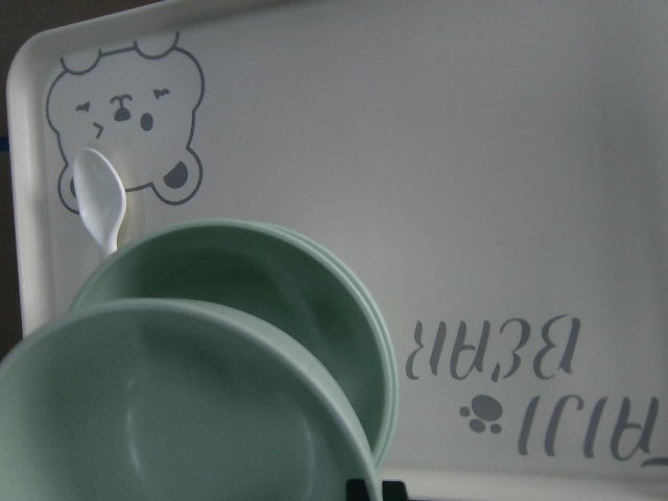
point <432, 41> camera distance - 23.8cm
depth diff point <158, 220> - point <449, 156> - 4.5cm
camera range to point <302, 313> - 25.0cm
